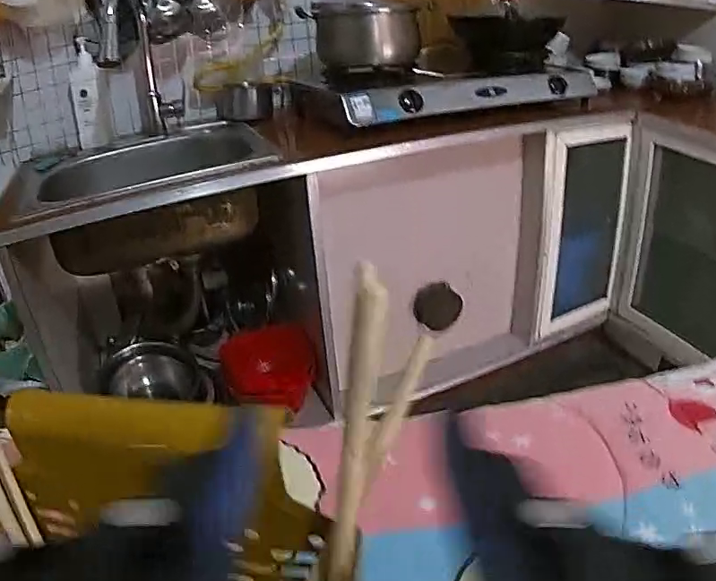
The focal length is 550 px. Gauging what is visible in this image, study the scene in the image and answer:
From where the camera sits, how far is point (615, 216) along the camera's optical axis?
139.8cm

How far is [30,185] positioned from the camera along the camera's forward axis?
39.58 inches

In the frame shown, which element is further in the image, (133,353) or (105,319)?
(105,319)

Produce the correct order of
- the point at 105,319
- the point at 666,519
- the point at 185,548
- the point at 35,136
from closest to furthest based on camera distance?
the point at 185,548 → the point at 666,519 → the point at 35,136 → the point at 105,319

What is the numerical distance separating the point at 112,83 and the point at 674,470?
1.397 meters

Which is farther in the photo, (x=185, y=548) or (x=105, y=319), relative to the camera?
(x=105, y=319)

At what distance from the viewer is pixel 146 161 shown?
1080mm

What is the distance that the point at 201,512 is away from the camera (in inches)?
3.06

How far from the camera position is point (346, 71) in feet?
3.821

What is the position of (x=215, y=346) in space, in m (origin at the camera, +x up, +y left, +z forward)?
(-0.138, 0.347, 1.318)

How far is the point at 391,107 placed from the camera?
1.057 m

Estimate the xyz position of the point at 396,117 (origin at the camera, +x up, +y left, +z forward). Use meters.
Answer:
(0.343, -0.078, 1.059)

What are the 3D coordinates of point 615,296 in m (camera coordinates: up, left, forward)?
(-0.025, -0.768, 1.527)

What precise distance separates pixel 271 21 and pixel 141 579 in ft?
4.817

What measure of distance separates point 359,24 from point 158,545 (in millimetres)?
1174

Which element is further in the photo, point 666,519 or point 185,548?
point 666,519

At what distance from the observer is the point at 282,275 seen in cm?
130.3

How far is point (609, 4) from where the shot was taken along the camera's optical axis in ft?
5.510

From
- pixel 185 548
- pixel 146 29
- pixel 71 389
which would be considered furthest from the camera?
pixel 146 29

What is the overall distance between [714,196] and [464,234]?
0.639 metres

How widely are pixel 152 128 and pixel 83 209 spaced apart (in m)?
0.540

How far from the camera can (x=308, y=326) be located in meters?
1.252

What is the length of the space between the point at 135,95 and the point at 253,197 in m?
0.518
